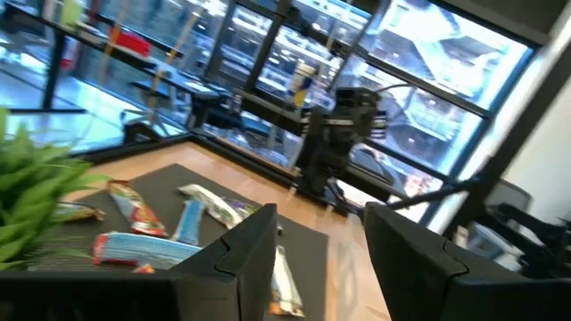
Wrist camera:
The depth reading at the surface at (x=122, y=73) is 3.0 m.
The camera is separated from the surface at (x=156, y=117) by 2.6 m.
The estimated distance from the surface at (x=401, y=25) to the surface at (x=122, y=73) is 2.9 m.
